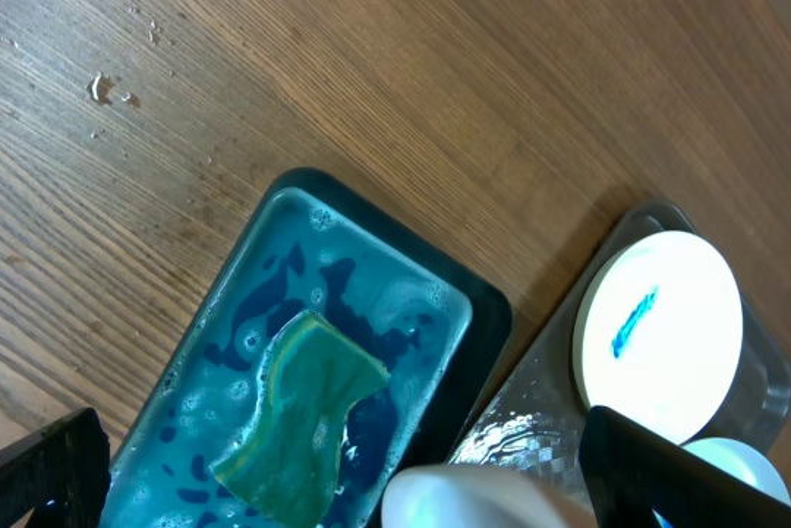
Prompt: In the camera image, which side of the hand is the basin near (x=227, y=317) on: right or left?
Response: left

Prompt: to avoid bumping into the green-yellow sponge near (x=301, y=418), should the gripper go left or right?
Response: right

Prompt: which way does the basin near (x=227, y=317) move in the image to get to the green-yellow sponge near (x=301, y=418), up or down?
Response: down

